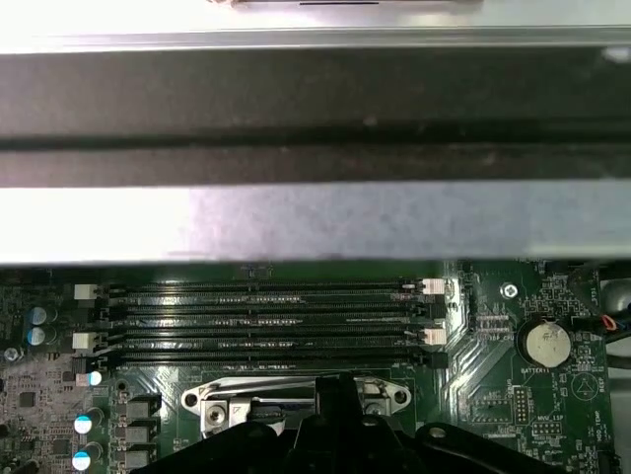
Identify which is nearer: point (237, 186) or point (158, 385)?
point (237, 186)

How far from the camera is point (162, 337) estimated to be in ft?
0.58

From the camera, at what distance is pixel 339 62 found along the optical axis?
0.03 meters

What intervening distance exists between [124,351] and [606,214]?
0.614 feet

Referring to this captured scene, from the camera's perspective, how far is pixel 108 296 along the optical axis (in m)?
0.17

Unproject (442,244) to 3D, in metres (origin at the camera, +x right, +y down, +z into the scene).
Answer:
(0.011, 0.000, 0.033)

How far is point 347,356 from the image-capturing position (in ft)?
0.58

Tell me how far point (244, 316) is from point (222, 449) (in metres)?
0.09

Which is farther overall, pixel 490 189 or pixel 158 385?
pixel 158 385

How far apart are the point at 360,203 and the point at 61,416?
201mm

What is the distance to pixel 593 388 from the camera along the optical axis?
0.18 metres

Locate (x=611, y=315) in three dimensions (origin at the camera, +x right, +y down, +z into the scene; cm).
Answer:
(14.7, 3.7, 19.1)

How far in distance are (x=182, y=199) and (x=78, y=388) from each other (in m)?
0.19

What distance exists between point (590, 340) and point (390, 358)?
93 mm

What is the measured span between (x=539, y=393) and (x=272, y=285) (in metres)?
0.13

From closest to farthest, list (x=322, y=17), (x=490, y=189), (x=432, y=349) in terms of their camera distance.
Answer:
(x=490, y=189) < (x=432, y=349) < (x=322, y=17)

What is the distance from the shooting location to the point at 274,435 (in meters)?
0.10

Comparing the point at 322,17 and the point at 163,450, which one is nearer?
the point at 163,450

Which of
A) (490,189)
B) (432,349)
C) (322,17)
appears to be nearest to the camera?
(490,189)

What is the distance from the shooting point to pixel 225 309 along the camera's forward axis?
0.18m

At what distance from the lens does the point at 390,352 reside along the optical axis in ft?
0.57

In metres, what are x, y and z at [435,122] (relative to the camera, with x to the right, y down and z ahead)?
(0.010, -0.010, 0.033)

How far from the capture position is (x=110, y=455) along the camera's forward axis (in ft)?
0.56
